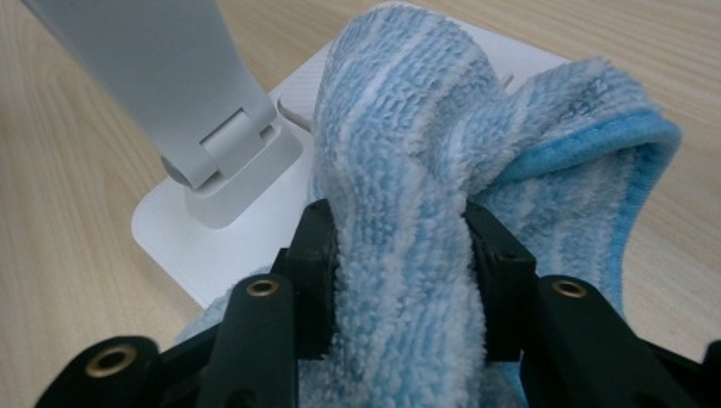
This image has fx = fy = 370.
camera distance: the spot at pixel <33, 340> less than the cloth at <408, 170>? nope
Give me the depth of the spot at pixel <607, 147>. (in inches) 3.0 in
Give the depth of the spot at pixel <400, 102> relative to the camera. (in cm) 7.7 cm
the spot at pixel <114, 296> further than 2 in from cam yep
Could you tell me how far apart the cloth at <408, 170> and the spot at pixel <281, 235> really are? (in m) 0.084 m
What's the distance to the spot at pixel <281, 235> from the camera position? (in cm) 14.3 cm
